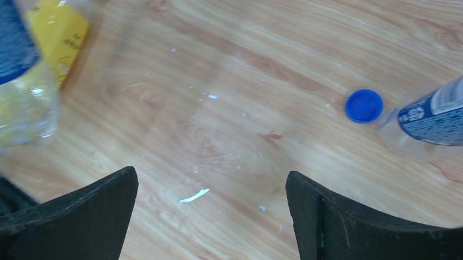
[request] If the blue cap at (364, 104) and the label at (3, 52) traded places in a tray, with the blue cap at (364, 104) moving to where the label at (3, 52) is, which way in the image would the blue cap at (364, 104) move, right or left?
[reply] Left.
[request] For someone standing behind the camera and facing the same way, is the label at (3, 52) to their left or right of the blue cap at (364, 104)?
[reply] Left.
